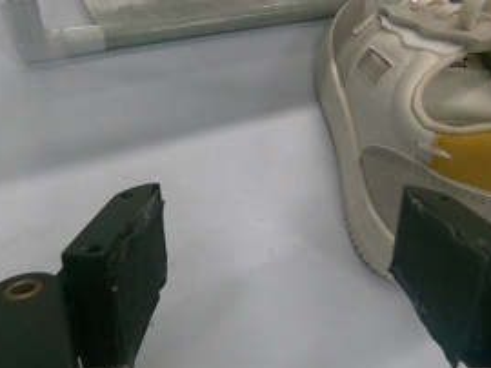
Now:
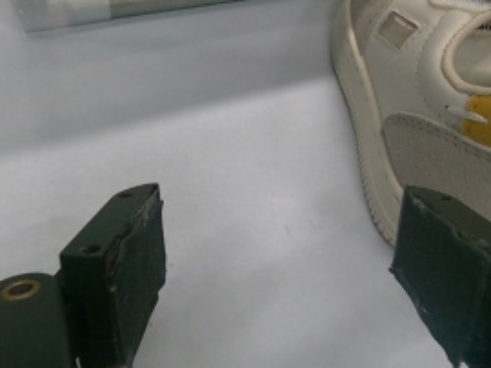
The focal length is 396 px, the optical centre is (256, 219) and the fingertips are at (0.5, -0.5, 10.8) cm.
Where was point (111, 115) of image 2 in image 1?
[105, 143]
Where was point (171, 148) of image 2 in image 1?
[162, 175]
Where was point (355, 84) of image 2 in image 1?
[337, 114]
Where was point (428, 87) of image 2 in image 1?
[399, 123]
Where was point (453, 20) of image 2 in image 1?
[423, 62]
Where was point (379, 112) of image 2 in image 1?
[358, 142]
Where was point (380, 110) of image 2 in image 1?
[359, 140]
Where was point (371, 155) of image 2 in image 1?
[351, 182]
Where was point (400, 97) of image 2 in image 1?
[376, 130]
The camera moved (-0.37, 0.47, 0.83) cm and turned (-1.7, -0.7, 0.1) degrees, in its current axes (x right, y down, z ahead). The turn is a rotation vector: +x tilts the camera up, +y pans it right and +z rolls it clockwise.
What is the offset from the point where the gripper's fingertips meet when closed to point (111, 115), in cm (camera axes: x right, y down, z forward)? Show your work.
Match in image 1: (105, 143)
Lens distortion: small
With the camera's turn undone = (105, 143) rotated by (1.7, 0.7, -0.1) degrees = (109, 131)
Disparity in y = 131 - 115 = 16 px
Pixels from centre = 131 - 219 = -88 px
Depth = (focal length · move down - pixels from centre · move ahead) / disparity = (396 · 0.47 - (-88) · 0.83) / 16 = (186.12 - (-73.04)) / 16 = 259.16 / 16 = 16.2 cm
Right of the camera = (x - centre x) · depth / focal length = (111 - 256) · 16.2 / 396 = -5.9 cm
Down from the camera = (y - centre y) · depth / focal length = (115 - 219) · 16.2 / 396 = -4.3 cm
From the fingertips = (right, down, depth) - fingertips = (-5.9, -4.3, 16.2) - (0.5, -0.5, 10.8) = (-6.4, -3.8, 5.4) cm
Between the fingers? no
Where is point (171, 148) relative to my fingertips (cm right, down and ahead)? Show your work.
Match in image 1: (162, 175)
Lens distortion: small
With the camera's turn undone = (162, 175) rotated by (1.7, 0.7, -0.1) degrees = (167, 163)
Disparity in y = 163 - 148 = 15 px
Pixels from centre = 163 - 219 = -56 px
Depth = (focal length · move down - pixels from centre · move ahead) / disparity = (396 · 0.47 - (-56) · 0.83) / 15 = (186.12 - (-46.48)) / 15 = 232.6 / 15 = 15.5 cm
Right of the camera = (x - centre x) · depth / focal length = (171 - 256) · 15.5 / 396 = -3.3 cm
Down from the camera = (y - centre y) · depth / focal length = (148 - 219) · 15.5 / 396 = -2.8 cm
From the fingertips = (right, down, depth) - fingertips = (-3.3, -2.8, 15.5) - (0.5, -0.5, 10.8) = (-3.8, -2.3, 4.7) cm
Between the fingers? no
